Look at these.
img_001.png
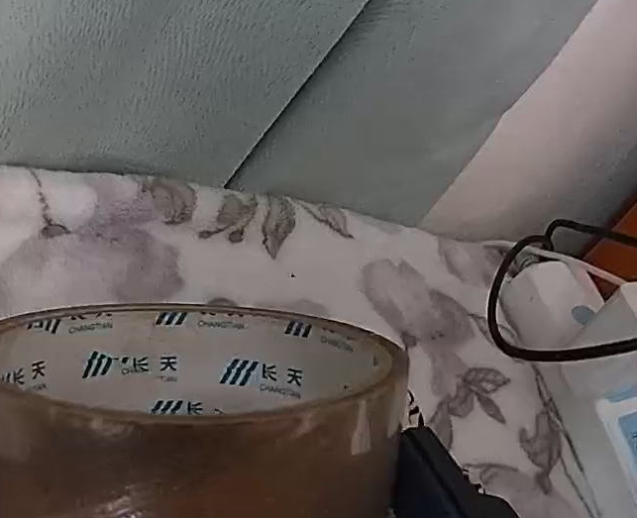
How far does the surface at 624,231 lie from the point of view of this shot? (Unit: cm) Approximately 30.7cm.
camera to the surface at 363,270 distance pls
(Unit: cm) It's roughly 26.3cm from the lens.
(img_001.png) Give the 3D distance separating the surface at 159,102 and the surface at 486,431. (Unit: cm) roughly 17.5cm
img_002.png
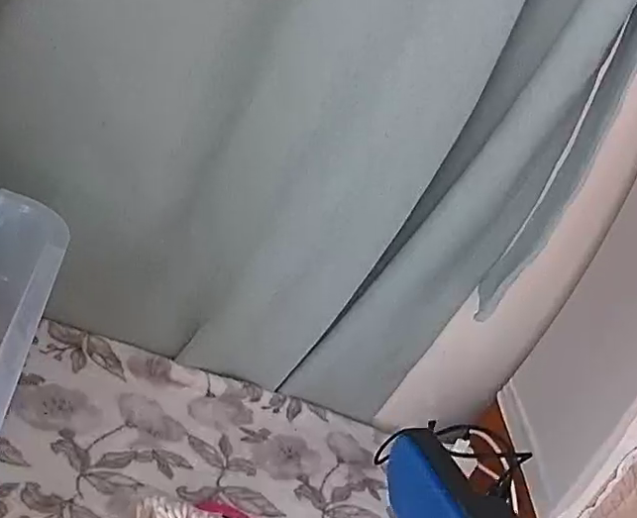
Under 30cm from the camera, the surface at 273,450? No.
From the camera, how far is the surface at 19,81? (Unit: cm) The camera is 38.7cm from the surface at 19,81.
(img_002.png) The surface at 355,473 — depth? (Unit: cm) 56.5cm or so.
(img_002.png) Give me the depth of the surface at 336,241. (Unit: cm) It's roughly 48.8cm from the lens.
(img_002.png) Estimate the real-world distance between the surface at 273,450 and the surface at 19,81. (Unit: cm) Straight line: 38.1cm.
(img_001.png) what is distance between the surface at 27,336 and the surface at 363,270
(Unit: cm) ~16.5cm
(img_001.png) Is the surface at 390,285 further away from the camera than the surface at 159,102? Yes.
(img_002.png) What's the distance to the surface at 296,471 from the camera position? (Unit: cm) I'd estimate 52.5cm.
